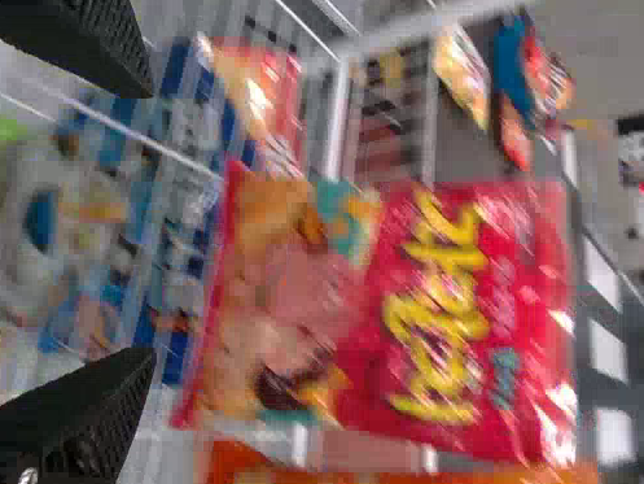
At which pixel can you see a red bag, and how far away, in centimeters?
<452, 315>, 27 cm
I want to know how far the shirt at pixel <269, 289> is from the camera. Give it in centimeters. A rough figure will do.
This photo doesn't show any shirt.
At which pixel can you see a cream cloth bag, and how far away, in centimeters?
There isn't a cream cloth bag in this view.
